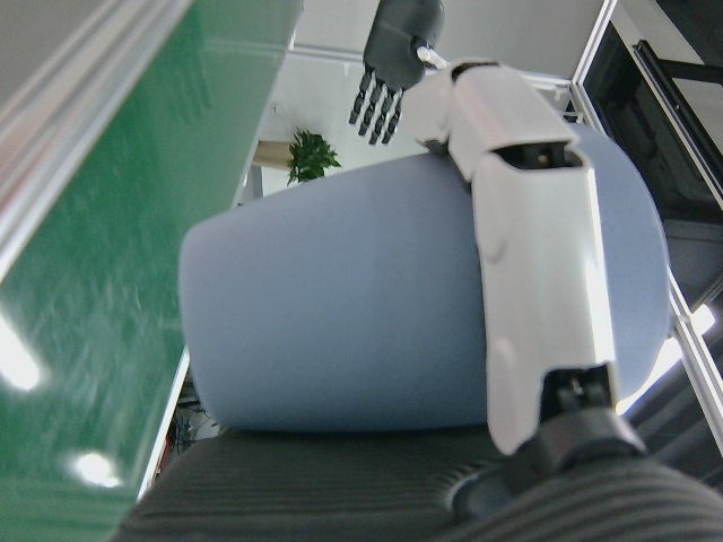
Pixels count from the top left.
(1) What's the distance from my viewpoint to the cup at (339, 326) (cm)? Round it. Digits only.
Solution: 12
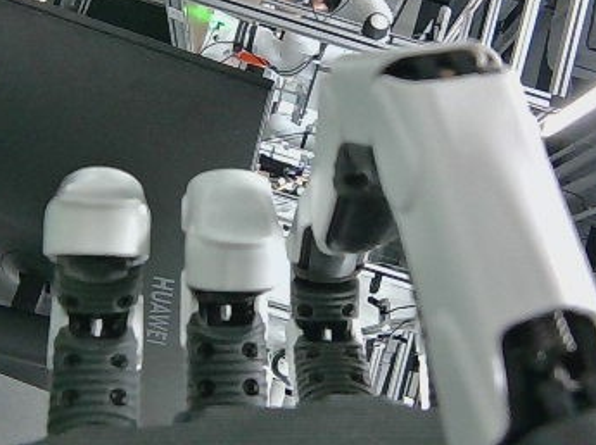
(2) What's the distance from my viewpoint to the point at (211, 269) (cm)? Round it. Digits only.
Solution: 19
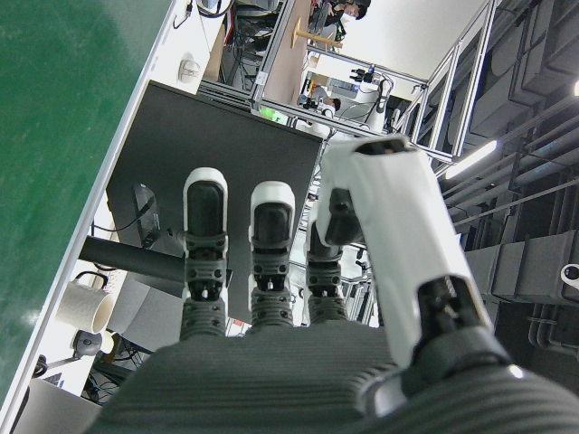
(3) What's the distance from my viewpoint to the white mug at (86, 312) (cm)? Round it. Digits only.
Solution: 80
